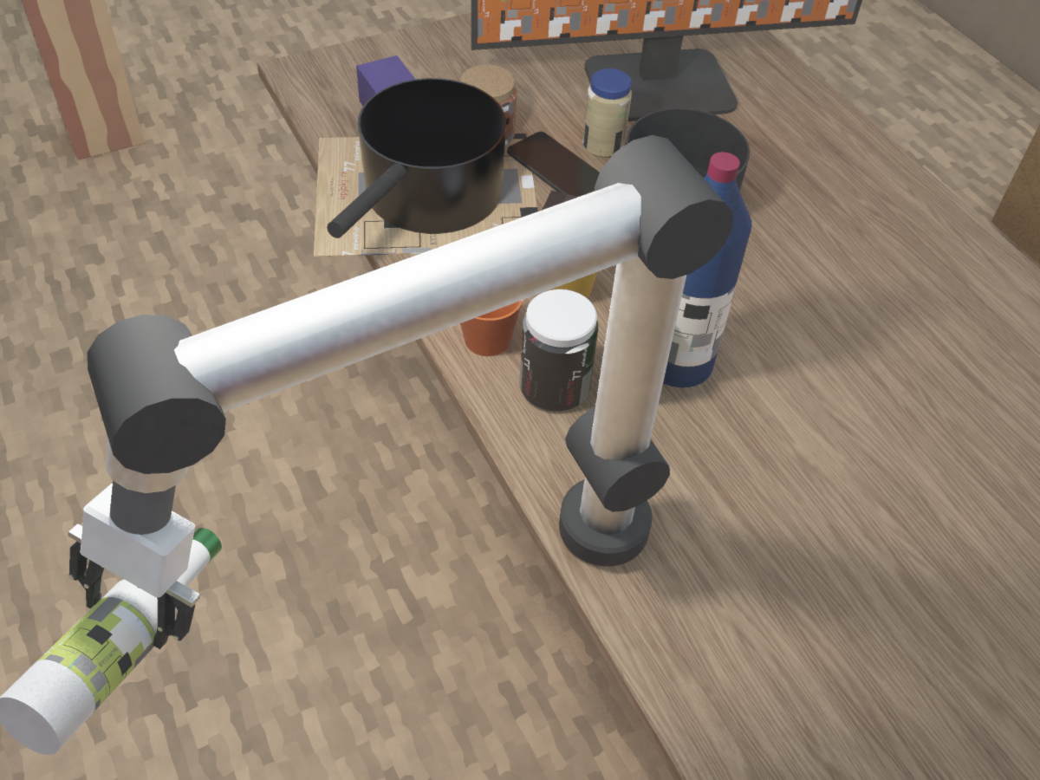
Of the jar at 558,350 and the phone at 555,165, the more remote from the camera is the phone.
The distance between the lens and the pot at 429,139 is 5.2 ft.
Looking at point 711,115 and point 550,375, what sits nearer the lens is point 550,375.
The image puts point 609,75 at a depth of 5.0 ft.
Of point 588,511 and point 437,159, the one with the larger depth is point 437,159.
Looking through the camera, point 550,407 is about 4.2 ft away.
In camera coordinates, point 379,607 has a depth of 5.9 ft.
